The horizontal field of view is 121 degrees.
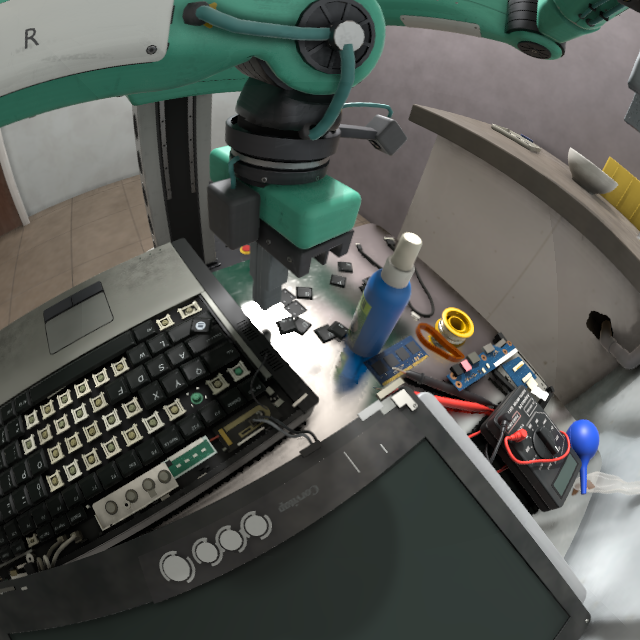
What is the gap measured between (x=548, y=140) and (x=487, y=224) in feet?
2.390

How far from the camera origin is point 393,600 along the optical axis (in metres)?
0.103

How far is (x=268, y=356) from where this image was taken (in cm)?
23.5

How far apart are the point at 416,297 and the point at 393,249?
0.090 meters

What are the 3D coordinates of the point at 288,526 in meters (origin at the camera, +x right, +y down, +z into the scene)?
(-0.015, 0.100, 0.123)

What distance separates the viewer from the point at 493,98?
2.820 ft

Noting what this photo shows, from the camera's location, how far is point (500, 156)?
403 millimetres

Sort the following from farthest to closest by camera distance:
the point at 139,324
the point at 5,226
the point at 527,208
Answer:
the point at 5,226, the point at 527,208, the point at 139,324

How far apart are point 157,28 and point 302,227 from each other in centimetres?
12.0

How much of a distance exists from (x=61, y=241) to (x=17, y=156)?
2.579 ft

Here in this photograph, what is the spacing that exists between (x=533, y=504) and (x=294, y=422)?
24.8cm

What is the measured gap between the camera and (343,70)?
98mm

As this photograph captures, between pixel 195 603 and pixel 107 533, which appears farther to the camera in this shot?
pixel 107 533

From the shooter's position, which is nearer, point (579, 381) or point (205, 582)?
point (205, 582)

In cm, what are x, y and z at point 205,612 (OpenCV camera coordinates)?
(-5.5, 14.0, 8.9)

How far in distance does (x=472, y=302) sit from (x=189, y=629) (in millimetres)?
755

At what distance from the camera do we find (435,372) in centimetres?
28.5

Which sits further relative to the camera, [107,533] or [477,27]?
[477,27]

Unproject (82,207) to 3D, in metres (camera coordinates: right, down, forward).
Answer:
(-1.569, -0.743, 1.474)

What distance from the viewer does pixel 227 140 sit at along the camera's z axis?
14.6 centimetres

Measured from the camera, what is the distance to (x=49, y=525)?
0.365 ft

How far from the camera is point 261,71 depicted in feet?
0.339

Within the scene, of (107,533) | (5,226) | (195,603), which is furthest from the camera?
(5,226)
